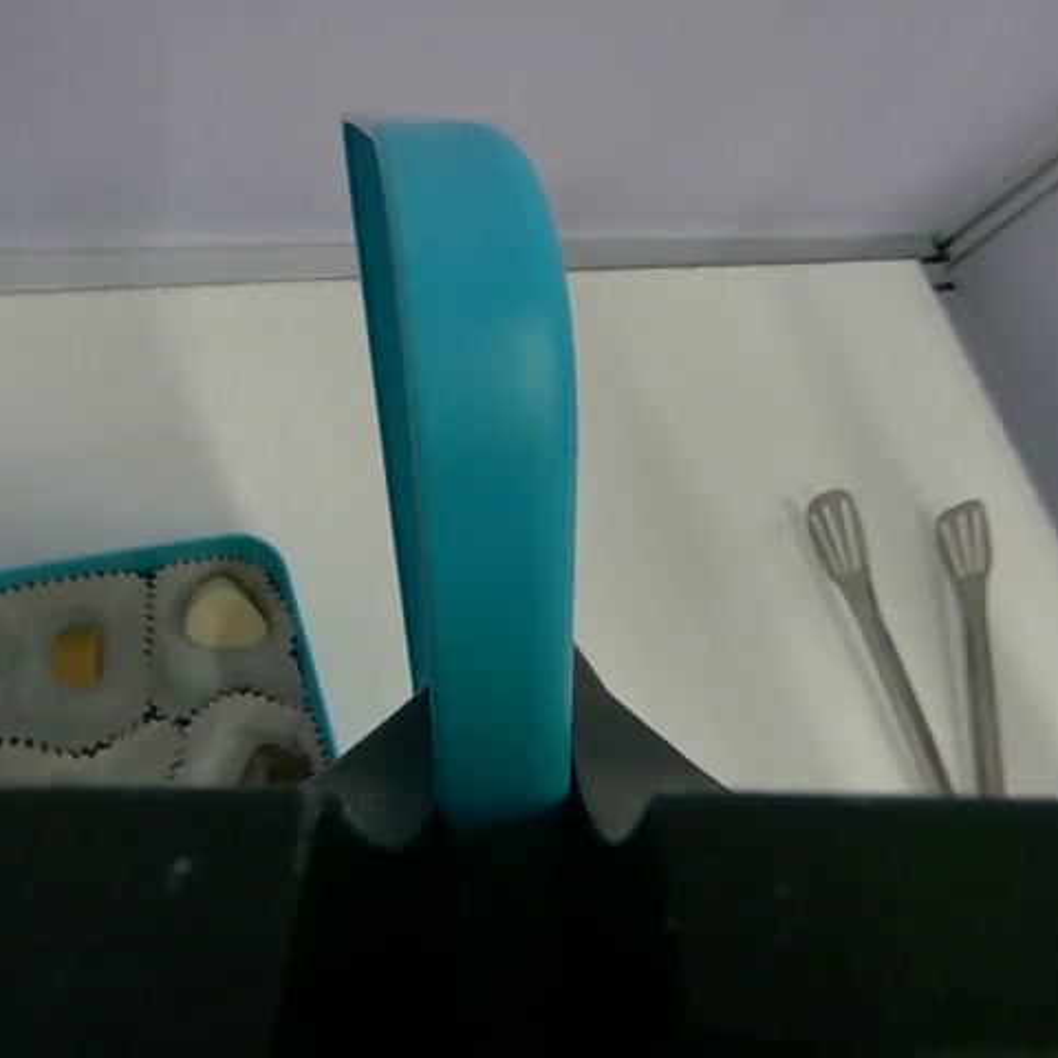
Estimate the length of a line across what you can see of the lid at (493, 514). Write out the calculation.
Physical size ≈ 5.8 cm
Edges: (443, 123), (531, 809)
Size in pixels = √((531 - 443)² + (809 - 123)²) = 692 px
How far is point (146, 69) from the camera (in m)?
0.356
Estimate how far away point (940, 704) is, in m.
0.568
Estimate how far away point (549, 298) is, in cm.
6.5
